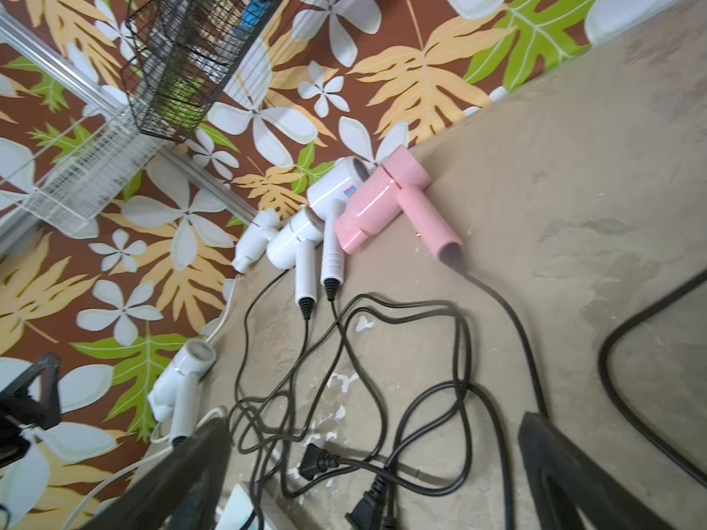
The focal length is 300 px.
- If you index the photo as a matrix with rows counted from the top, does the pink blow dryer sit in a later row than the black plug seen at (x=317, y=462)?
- no
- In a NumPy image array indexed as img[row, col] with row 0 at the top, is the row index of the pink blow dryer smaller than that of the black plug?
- yes
